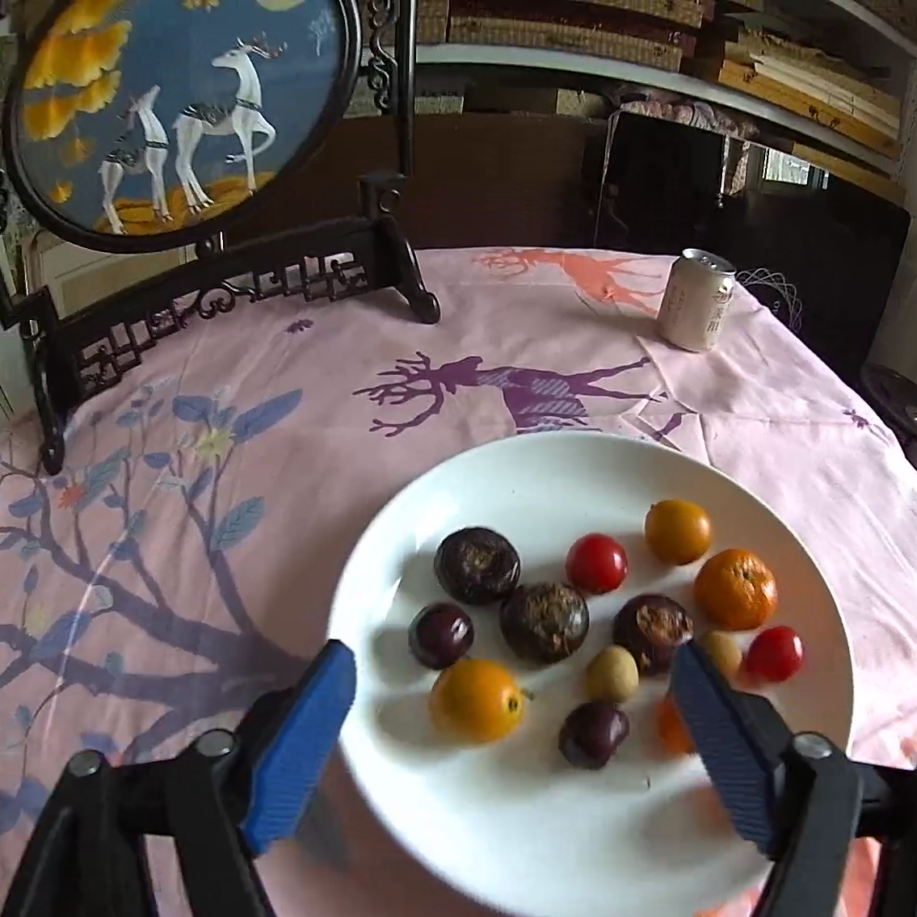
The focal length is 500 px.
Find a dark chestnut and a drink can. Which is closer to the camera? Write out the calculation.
Dark chestnut: at (544, 623), depth ≈ 21.3 cm
Drink can: at (698, 300), depth ≈ 39.9 cm
Comparison: 21.3 < 39.9
Answer: dark chestnut
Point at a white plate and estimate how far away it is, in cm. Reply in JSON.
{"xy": [512, 849], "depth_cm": 16.2}
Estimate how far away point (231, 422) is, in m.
0.32
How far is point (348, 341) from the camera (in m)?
0.40
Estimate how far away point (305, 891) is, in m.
0.15
